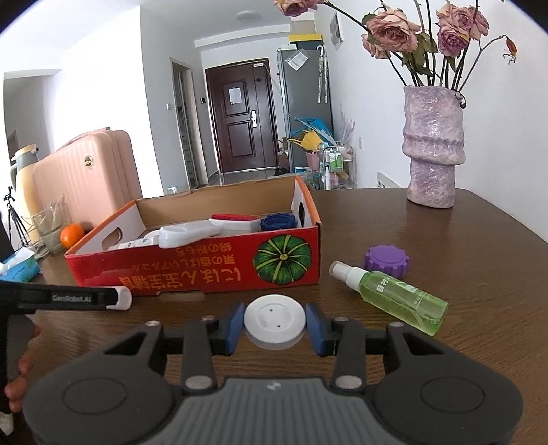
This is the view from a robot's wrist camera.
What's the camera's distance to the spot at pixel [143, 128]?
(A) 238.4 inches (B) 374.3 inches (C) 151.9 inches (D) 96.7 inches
D
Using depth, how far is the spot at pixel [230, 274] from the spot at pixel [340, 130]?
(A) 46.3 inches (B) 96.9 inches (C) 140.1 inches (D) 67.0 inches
B
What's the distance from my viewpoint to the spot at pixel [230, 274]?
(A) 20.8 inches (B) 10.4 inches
B
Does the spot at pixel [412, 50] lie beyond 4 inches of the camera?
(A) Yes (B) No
A
